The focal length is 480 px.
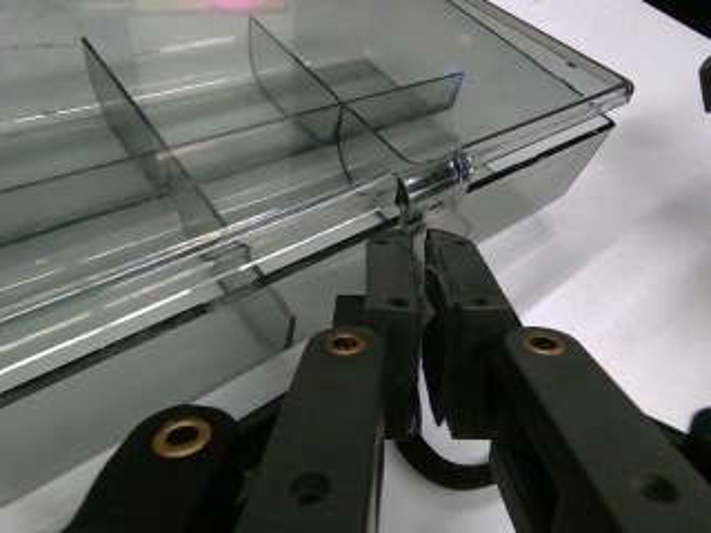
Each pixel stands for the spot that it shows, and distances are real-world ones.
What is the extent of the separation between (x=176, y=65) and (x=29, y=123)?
0.053 meters

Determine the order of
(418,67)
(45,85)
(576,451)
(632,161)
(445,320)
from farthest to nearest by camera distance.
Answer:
(632,161), (418,67), (45,85), (445,320), (576,451)

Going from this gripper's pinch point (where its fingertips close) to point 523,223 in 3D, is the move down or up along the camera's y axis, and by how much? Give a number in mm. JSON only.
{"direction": "up", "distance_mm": 23}

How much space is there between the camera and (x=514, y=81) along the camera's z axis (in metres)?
0.170

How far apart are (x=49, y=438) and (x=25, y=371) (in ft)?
0.125

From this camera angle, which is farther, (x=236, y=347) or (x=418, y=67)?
(x=418, y=67)

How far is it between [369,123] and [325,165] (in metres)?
0.023

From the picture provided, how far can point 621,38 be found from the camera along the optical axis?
13.03 inches

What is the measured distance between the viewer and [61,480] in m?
0.101

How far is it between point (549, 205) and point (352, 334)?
5.79 inches

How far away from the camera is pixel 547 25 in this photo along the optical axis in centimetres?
31.4

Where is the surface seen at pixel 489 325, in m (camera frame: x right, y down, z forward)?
(0.021, 0.009, 0.075)

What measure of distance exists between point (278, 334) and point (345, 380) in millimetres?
52

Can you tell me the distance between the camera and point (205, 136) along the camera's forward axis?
0.173 metres

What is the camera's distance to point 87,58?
157mm

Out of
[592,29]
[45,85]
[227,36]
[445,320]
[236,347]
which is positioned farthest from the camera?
[592,29]

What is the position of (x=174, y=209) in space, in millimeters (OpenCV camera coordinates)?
(-53, -17, 143)

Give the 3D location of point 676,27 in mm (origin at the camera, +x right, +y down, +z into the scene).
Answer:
(266, -198, 381)

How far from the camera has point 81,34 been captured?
0.155 m

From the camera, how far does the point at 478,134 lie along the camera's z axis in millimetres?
193

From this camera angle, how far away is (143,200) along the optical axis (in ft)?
0.454

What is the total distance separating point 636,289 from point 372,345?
14.1cm

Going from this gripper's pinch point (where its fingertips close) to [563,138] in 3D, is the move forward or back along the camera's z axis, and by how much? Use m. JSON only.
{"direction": "forward", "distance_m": 0.024}

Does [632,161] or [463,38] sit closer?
[463,38]

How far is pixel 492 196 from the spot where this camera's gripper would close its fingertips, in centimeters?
3.7

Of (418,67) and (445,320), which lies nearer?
(445,320)

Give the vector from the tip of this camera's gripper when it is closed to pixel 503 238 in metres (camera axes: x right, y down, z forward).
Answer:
(0.037, -0.017, 0.060)
